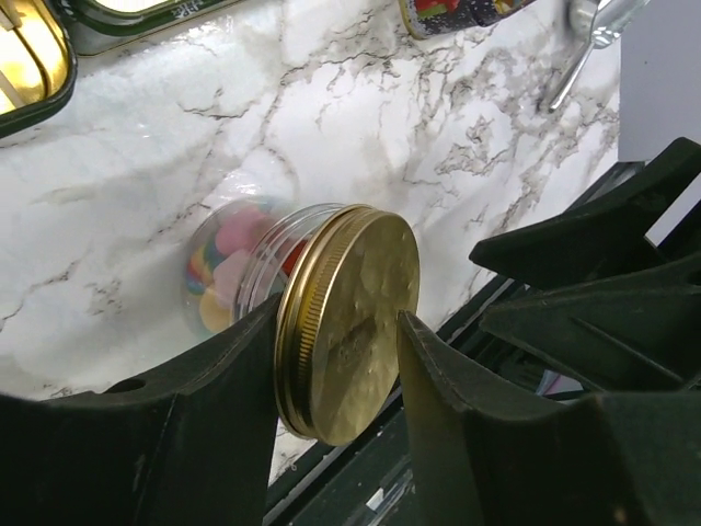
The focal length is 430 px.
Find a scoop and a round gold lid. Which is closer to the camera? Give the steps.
Scoop: pixel (597, 21), depth ≈ 35.1 cm
Round gold lid: pixel (354, 278), depth ≈ 14.2 cm
Comparison: 14.2 < 35.1
Answer: round gold lid
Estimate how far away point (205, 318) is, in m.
0.184
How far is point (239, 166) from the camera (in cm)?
19.3
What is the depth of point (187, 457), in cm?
7.3
